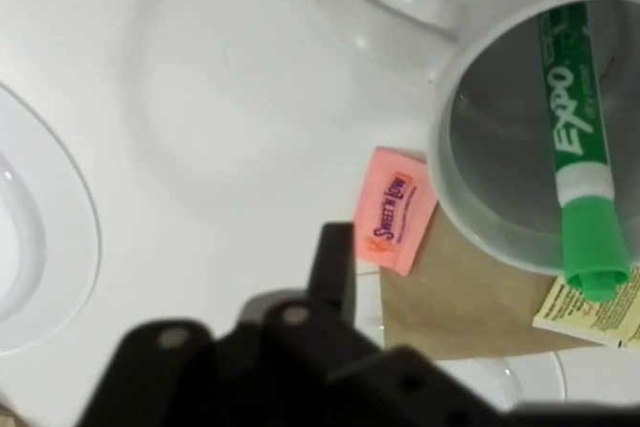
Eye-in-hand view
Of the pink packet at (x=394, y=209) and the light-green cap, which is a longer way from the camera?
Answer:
The pink packet is the farther one.
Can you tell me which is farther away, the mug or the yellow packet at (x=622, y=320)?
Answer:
Farther: the yellow packet
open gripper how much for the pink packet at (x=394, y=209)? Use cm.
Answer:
Probably around 3.4 centimeters.
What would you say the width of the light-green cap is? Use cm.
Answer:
Somewhere near 1.7 centimeters.
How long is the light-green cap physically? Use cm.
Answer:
3.0 centimeters.
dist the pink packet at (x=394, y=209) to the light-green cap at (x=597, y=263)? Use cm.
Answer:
Approximately 14.9 centimeters.
